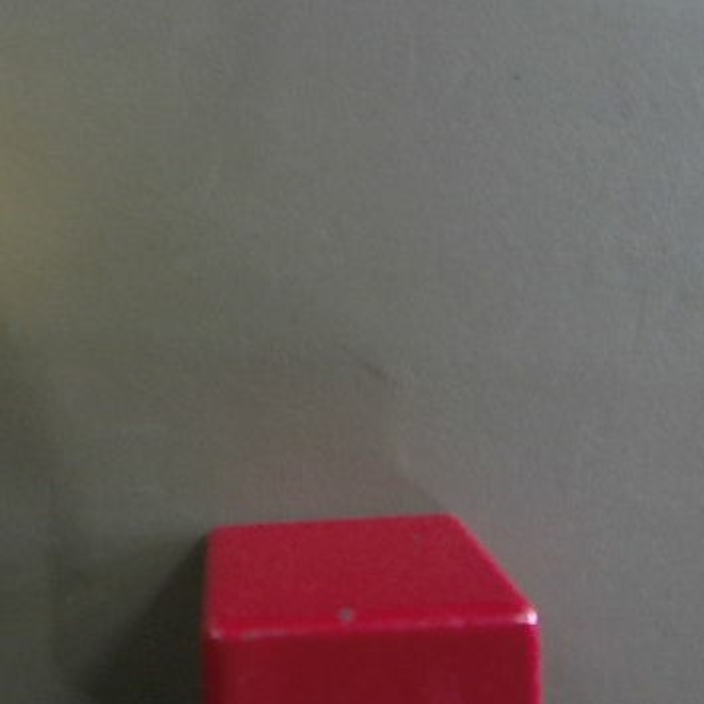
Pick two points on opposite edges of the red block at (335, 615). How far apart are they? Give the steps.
True size: about 4.7 cm
Endpoints: (205, 615), (535, 615)
Apparent size = 535 - 205 = 330 px
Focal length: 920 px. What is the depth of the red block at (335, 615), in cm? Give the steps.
Depth = focal length * true size / apparent size = 920 * 4.7 / 330 = 13.1 cm
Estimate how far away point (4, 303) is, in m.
0.175
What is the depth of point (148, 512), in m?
0.176
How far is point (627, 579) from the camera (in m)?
0.183
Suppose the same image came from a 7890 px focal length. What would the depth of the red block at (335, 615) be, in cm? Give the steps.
Depth = focal length * true size / apparent size = 7890 * 4.7 / 330 = 112.4 cm
